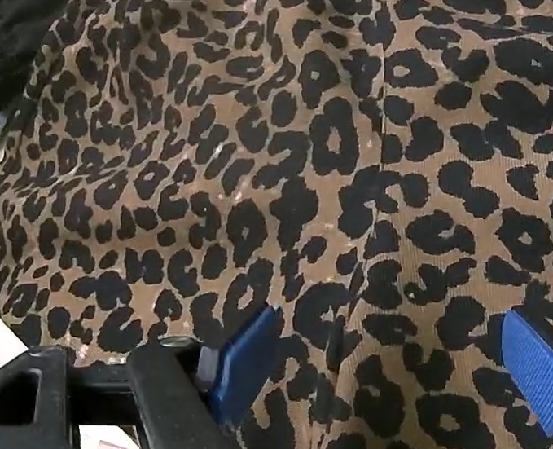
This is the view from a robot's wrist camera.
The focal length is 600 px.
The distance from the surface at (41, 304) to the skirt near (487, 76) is 27.1 cm.
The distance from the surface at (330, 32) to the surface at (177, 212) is 11.7 cm.
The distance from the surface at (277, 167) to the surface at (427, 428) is 13.2 cm.
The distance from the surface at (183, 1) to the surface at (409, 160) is 18.9 cm.
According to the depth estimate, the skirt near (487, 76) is 24.2 cm from the camera.
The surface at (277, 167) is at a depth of 27.7 cm.
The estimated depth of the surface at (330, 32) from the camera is 29.1 cm.
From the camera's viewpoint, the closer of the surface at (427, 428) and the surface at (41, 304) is the surface at (427, 428).
